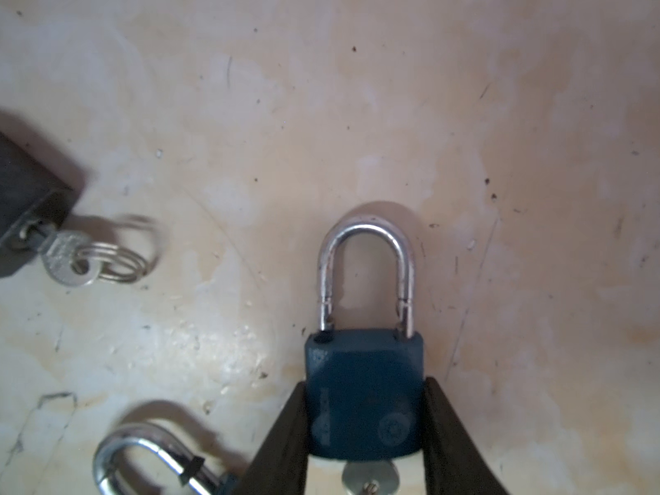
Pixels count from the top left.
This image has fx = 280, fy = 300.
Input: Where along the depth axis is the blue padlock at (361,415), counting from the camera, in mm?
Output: 81
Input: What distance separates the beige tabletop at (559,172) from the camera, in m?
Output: 0.087
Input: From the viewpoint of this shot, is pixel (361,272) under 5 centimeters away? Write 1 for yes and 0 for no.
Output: 0
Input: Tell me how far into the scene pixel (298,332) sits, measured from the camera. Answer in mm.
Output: 98
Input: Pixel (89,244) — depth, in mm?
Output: 93
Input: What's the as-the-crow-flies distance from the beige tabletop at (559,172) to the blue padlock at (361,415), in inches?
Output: 3.9
